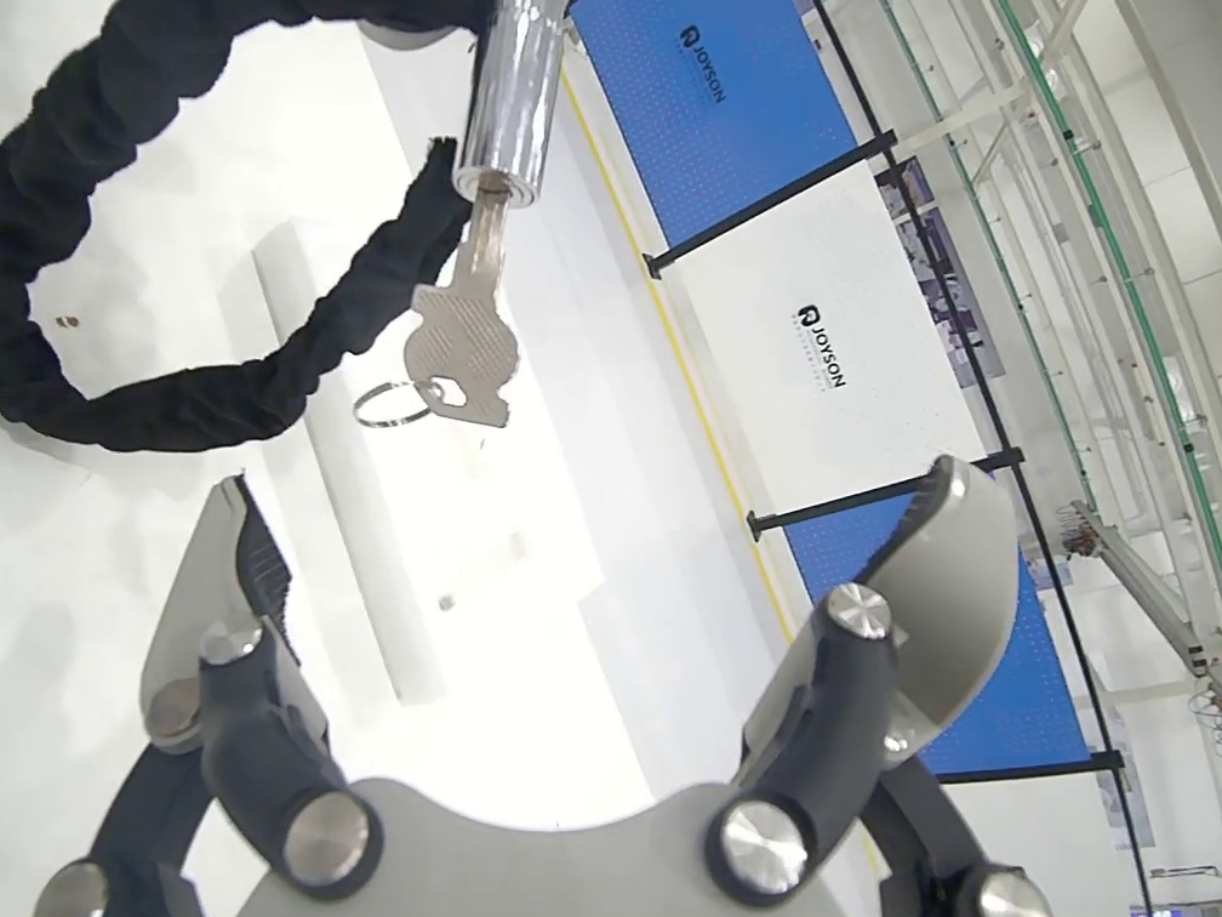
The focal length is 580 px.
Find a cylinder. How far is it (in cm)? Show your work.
Position in the image: (507, 118)
Endpoints: (481, 62), (558, 78)
Size in the image = √((558 - 481)² + (78 - 62)²) = 79 px
Physical size ≈ 1.7 cm
Depth = focal length · physical size / size in the image = 580 · 1.7 / 79 = 12.5 cm
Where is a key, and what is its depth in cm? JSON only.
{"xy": [458, 353], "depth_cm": 13.5}
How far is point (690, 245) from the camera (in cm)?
328.1
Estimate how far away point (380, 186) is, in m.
0.49
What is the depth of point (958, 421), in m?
2.76
